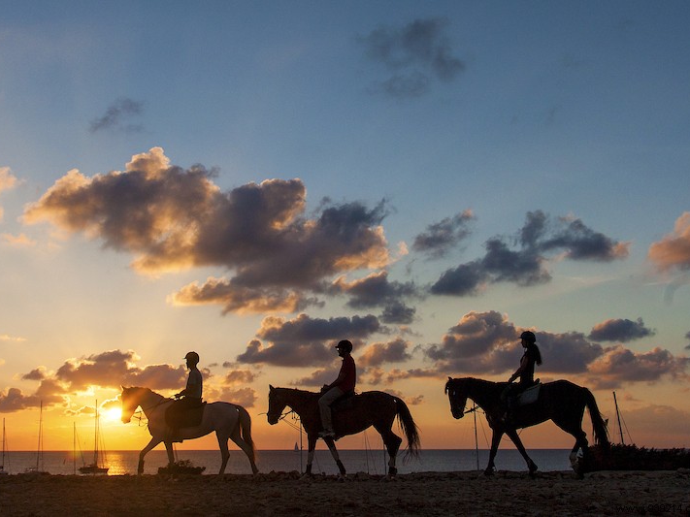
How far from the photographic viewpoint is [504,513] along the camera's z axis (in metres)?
12.9

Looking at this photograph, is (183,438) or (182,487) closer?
(182,487)

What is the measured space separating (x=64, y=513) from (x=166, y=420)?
6.82 metres

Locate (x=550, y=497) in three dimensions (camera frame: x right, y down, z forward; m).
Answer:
(3.77, 4.39, 14.24)

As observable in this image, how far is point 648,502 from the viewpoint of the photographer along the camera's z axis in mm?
13903

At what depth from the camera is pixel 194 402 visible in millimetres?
19369

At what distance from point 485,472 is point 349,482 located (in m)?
3.84

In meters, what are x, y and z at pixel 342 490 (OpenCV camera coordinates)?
(-0.06, 4.51, 14.99)

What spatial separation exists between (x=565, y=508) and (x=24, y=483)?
10.5 metres

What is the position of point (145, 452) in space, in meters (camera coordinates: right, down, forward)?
(-4.87, 4.74, 18.74)

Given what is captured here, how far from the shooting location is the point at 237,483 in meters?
16.1

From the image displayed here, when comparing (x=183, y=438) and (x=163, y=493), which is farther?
(x=183, y=438)

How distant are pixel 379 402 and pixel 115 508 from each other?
8093 millimetres

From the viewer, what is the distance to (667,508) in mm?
13302

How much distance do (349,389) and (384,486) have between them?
403cm

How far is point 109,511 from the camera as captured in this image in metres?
12.7

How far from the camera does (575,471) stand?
19.7 meters

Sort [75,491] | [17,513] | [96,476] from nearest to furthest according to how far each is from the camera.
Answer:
[17,513], [75,491], [96,476]

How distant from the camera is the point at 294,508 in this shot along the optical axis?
12983 millimetres

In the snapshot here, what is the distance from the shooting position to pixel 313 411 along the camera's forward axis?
64.4ft

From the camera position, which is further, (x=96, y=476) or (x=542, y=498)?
(x=96, y=476)

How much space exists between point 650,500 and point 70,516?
33.3 feet

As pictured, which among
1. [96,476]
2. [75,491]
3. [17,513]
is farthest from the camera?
[96,476]
